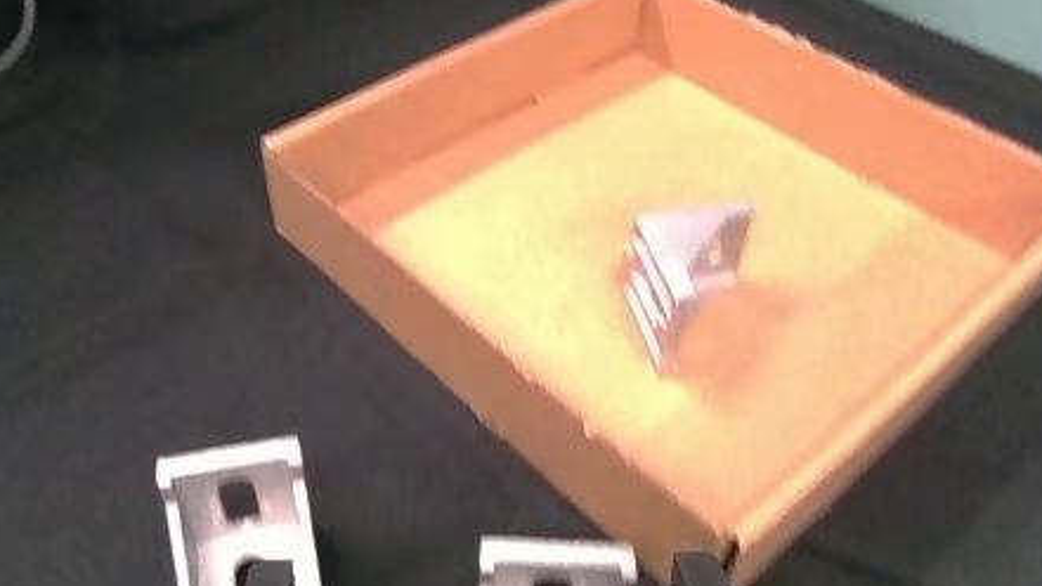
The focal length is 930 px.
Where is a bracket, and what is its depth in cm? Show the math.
Pixel: (235, 497)
Opposite edges: (172, 569), (315, 546)
Span in the image = √((315 - 172)² + (569 - 546)²) = 145 px
Actual span ≈ 3.5 cm
Depth = focal length × actual span / span in the image = 930 × 3.5 / 145 = 22.4 cm
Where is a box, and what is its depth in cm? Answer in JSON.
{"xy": [466, 194], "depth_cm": 36.3}
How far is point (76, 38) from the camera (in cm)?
44.0
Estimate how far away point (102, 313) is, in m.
0.32
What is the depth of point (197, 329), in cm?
31.3
